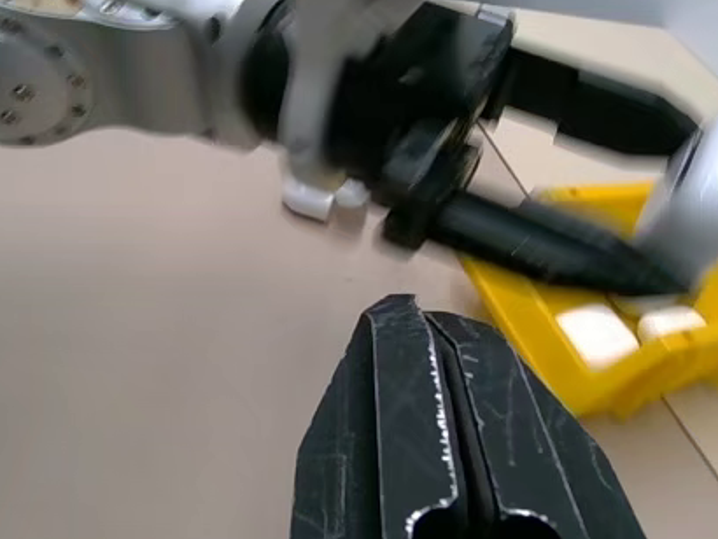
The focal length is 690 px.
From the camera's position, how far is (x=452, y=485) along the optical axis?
0.196ft

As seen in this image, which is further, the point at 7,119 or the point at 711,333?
the point at 711,333

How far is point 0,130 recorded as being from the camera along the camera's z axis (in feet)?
0.757

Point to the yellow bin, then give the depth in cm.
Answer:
(704, 352), 35.5 cm

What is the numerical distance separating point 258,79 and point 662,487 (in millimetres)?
299

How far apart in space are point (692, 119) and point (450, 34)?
78 mm

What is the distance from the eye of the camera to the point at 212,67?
0.702 ft

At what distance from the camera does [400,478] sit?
6.0 cm

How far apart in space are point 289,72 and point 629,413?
280mm

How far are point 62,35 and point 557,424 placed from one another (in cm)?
19.4

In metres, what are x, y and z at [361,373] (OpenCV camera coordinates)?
(0.000, 0.011, 0.073)

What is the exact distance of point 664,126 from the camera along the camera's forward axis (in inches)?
8.28

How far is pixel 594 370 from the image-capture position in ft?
1.150

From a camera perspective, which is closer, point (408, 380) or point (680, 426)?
point (408, 380)

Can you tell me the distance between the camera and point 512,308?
37.5 centimetres

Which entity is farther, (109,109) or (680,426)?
(680,426)

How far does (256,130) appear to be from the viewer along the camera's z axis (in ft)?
0.749

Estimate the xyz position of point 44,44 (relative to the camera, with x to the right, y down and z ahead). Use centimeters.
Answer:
(-9.4, -6.7, 20.8)
